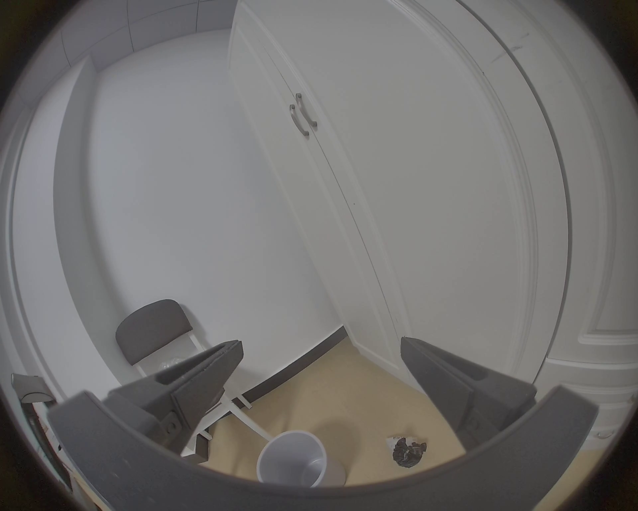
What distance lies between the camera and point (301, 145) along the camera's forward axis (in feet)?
1.435

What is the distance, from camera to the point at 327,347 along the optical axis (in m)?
1.055

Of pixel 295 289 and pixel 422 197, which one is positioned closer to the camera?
pixel 422 197

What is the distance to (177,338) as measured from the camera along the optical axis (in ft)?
2.201

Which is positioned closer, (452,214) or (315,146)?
(452,214)

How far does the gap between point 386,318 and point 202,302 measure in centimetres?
84.4

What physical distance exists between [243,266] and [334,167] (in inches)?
27.26

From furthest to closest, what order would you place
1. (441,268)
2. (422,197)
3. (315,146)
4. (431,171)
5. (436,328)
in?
(315,146)
(436,328)
(441,268)
(422,197)
(431,171)

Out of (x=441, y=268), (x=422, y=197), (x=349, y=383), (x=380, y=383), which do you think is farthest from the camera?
(x=349, y=383)

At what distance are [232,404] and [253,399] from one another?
0.523m

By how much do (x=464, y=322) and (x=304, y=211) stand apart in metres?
0.578

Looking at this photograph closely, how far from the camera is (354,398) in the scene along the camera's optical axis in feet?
2.155

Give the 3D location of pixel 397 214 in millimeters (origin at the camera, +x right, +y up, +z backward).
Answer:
(150, 81, -307)

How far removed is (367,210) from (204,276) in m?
0.815

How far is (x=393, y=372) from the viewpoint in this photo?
0.659 meters

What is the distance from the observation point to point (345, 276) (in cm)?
60.3

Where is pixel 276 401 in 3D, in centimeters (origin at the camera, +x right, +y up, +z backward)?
(-24.6, -82.9, -78.8)

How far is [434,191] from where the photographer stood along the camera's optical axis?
22.5 cm

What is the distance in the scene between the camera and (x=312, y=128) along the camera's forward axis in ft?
1.202

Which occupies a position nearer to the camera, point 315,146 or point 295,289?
point 315,146

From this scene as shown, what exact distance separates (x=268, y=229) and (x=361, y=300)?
0.619m

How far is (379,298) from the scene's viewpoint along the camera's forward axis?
0.484m

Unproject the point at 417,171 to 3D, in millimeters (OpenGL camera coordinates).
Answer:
(155, 134, -233)
